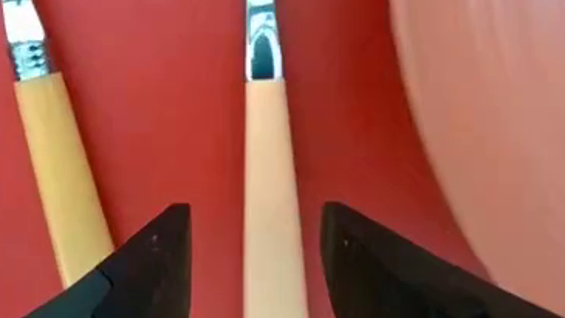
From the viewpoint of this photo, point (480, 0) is 5.6 in away.
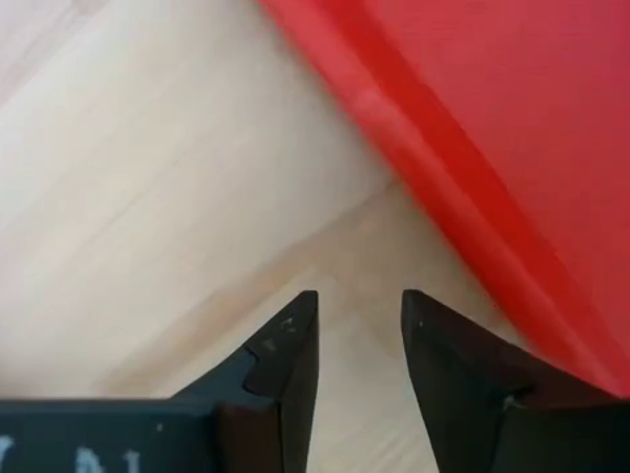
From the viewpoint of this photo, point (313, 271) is 5.1 in away.
